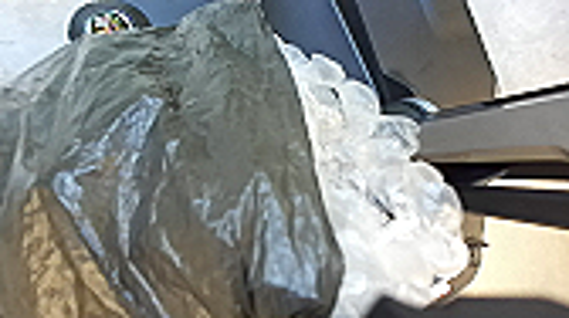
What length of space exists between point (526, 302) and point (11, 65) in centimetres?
77.9

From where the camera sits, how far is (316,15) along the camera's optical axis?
0.463m

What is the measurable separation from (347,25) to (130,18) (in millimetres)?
298

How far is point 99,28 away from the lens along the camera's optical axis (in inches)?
13.36

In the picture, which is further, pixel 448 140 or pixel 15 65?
pixel 15 65

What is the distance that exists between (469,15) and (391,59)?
0.196m

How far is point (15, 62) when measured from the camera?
571 mm

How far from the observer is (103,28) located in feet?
1.116

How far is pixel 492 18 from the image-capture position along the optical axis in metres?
0.971

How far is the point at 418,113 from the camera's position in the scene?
38.8 centimetres

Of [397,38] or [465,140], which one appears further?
[397,38]

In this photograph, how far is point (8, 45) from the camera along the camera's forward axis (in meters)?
0.569

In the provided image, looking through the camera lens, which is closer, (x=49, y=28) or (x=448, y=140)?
(x=448, y=140)

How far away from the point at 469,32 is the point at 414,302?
1.795 ft

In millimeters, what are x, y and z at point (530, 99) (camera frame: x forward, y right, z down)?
(196, 157, -38)

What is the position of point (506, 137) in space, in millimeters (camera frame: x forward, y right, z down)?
(201, 146, -15)

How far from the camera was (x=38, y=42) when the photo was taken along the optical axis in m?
0.584

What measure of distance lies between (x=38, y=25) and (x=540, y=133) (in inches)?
30.63

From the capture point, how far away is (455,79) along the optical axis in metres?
0.495

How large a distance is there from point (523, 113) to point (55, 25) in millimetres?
751

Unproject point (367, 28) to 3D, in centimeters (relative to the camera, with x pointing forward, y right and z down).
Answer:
(45.7, 12.4, -19.5)
